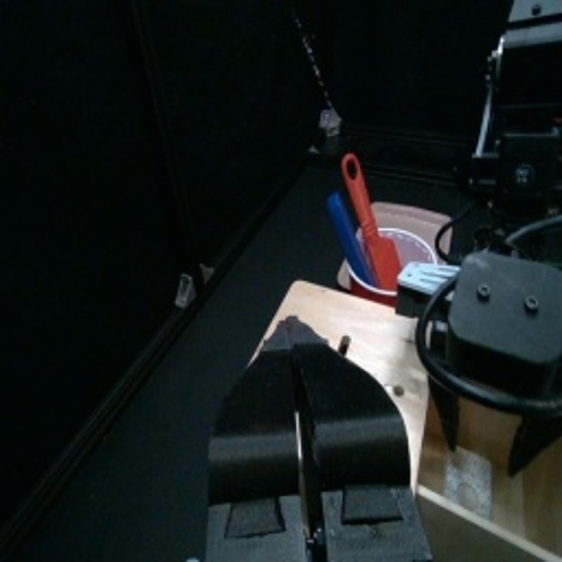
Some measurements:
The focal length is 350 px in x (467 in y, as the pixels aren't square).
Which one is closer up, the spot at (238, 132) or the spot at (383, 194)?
The spot at (238, 132).
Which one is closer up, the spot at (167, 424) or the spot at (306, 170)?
The spot at (167, 424).
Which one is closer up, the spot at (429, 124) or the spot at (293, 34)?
The spot at (293, 34).
